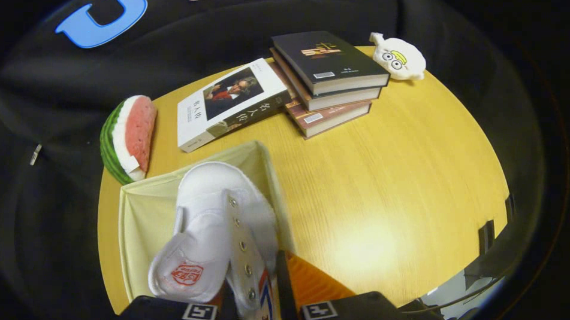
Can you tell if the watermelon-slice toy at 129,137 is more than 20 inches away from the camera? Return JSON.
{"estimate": false}
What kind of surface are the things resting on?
They are on a light yellow-brown wooden table with a rounded edge.
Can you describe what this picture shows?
A wrist or gripper camera looks down at a table holding several books, a watermelon-slice cushion, a white plush toy, and a cream fabric bin with a white shoe in or over it.
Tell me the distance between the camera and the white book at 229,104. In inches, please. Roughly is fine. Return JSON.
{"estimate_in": 15}
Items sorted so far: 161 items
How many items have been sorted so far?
161 items
